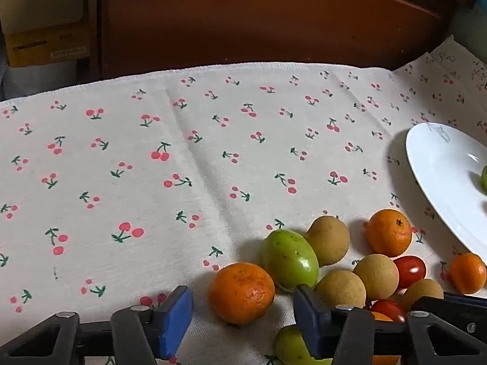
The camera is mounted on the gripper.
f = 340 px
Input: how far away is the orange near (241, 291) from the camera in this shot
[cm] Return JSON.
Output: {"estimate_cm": 15.5}
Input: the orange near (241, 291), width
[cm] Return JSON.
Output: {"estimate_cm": 3.0}
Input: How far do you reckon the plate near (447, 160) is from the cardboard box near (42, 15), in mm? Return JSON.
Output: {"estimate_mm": 519}
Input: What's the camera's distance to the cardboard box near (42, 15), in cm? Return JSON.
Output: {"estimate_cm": 34.0}
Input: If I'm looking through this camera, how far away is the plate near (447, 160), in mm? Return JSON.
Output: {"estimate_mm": 304}
